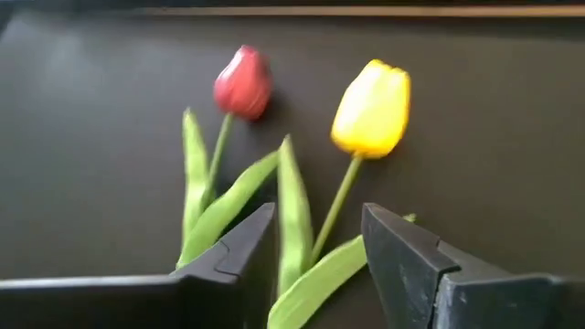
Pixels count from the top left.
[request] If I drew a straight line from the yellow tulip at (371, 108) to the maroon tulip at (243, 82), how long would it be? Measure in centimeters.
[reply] 8.2 centimeters
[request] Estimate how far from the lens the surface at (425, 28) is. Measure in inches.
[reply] 7.4 inches
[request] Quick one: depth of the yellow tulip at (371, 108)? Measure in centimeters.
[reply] 14.9 centimeters
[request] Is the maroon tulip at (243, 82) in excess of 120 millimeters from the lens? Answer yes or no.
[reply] yes
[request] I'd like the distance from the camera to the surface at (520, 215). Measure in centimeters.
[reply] 14.3 centimeters
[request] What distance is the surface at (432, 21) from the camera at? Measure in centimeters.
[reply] 18.8 centimeters
